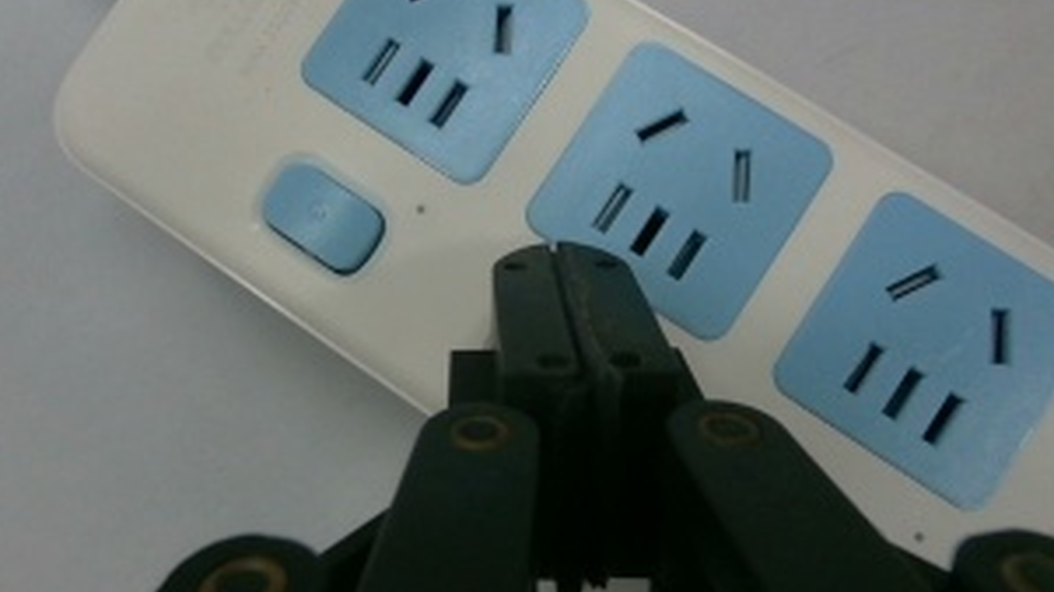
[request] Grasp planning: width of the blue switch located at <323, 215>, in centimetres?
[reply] 1.1 centimetres, roughly.
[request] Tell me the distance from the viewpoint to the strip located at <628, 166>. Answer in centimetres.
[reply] Roughly 11.3 centimetres.
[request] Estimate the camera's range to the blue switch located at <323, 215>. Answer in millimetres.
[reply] I'd estimate 115 millimetres.
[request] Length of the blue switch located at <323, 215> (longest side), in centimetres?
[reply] Estimated 1.8 centimetres.
